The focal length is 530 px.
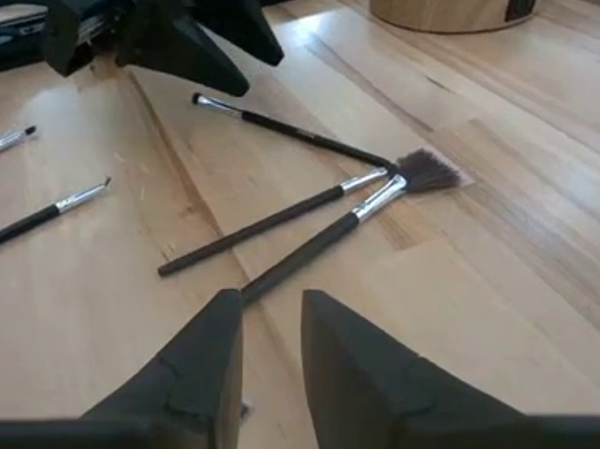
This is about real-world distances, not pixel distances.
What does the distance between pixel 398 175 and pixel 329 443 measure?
216mm

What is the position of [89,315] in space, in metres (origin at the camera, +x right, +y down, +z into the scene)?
(-0.093, 0.041, 0.222)

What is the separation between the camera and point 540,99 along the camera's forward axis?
1.152 feet

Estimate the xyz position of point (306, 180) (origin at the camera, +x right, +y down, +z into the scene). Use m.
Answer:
(0.002, -0.025, 0.293)

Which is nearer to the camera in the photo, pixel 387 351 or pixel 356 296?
pixel 387 351

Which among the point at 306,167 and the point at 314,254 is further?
the point at 306,167

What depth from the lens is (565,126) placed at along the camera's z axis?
327 millimetres

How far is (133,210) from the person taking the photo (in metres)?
0.275

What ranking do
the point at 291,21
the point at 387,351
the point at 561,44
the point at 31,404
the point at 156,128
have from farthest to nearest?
the point at 291,21 > the point at 561,44 > the point at 156,128 > the point at 31,404 > the point at 387,351

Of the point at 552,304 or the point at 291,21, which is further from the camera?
the point at 291,21

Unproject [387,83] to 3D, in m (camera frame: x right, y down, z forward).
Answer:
(0.059, -0.098, 0.374)

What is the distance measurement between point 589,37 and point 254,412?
1.242ft

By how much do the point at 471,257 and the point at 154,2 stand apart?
8.07 inches

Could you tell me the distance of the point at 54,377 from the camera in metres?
0.199

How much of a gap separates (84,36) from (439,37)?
278mm

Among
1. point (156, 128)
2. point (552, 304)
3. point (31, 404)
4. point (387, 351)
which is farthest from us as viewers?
point (156, 128)

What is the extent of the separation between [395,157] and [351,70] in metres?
0.113

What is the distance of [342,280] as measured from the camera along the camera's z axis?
0.781 feet

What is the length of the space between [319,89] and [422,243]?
0.159 m

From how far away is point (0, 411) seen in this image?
18.8cm

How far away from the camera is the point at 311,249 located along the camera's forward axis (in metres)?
0.249

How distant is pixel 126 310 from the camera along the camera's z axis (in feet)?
0.738

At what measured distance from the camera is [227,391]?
7.0 centimetres
